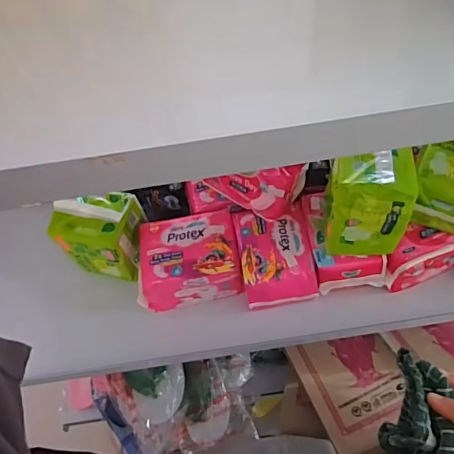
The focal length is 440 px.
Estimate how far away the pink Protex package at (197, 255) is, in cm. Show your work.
Edge pixels: (138, 274), (239, 256)
Real span ≈ 14.0 cm
Span in pixels = √((239 - 138)² + (274 - 256)²) = 103 px
Depth = focal length × real span / span in pixels = 440 × 14.0 / 103 = 59.8 cm
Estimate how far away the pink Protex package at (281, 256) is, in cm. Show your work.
Edge pixels: (249, 212), (265, 308)
Real span ≈ 13.1 cm
Span in pixels = √((265 - 249)² + (308 - 212)²) = 97 px
Depth = focal length × real span / span in pixels = 440 × 13.1 / 97 = 59.4 cm
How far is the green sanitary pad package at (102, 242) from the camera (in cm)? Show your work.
Edge pixels: (49, 221), (145, 221)
Real span ≈ 13.2 cm
Span in pixels = 145 - 49 = 96 px
Depth = focal length × real span / span in pixels = 440 × 13.2 / 96 = 60.5 cm
